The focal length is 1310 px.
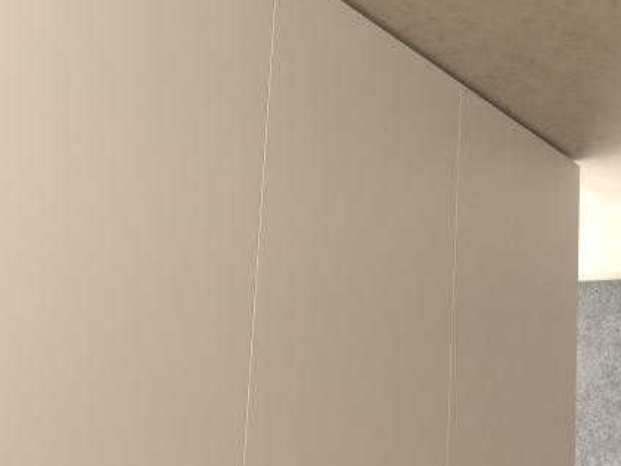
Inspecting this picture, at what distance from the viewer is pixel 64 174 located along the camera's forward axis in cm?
199

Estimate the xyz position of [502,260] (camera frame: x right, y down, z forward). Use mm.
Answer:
(489, 70, 3322)

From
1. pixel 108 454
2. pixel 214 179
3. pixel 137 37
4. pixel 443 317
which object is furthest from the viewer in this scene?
pixel 443 317

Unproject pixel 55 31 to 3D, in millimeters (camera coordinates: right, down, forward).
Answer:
(-385, -304, 1996)

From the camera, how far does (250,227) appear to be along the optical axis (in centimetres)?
239

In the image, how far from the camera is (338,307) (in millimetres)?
2634

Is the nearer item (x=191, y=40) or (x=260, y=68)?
(x=191, y=40)

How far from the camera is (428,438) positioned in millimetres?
2923

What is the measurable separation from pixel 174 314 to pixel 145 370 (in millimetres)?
120

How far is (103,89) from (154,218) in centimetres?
23

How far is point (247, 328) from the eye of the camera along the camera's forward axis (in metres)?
2.36

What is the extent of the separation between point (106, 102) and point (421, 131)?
3.52 ft

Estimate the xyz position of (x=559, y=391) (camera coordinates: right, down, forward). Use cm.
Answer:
(69, 44, 359)

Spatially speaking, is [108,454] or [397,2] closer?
[108,454]

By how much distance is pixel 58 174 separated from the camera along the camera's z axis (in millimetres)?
1980

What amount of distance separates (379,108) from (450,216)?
1.28 ft

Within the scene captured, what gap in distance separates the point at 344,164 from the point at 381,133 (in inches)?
7.1

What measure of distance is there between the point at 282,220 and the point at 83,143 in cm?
55

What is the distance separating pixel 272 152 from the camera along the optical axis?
2469 mm

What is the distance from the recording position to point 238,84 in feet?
7.85

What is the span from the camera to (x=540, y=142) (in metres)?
3.59

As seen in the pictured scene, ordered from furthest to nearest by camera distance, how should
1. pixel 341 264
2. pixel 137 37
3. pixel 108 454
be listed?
pixel 341 264 → pixel 137 37 → pixel 108 454

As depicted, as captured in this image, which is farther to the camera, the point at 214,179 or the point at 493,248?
the point at 493,248
